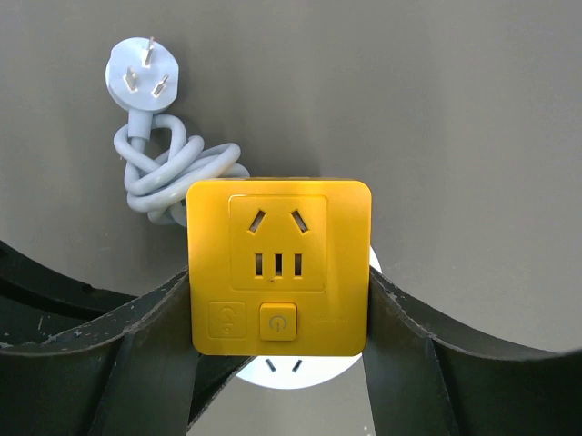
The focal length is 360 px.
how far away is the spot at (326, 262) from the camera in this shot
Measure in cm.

11.7 centimeters

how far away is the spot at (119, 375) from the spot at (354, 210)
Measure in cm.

7.9 centimeters

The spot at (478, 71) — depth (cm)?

19.9 centimeters

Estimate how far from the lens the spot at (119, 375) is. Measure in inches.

2.7 inches

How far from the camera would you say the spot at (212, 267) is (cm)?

11.8 centimeters

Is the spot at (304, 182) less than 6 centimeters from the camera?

Nope

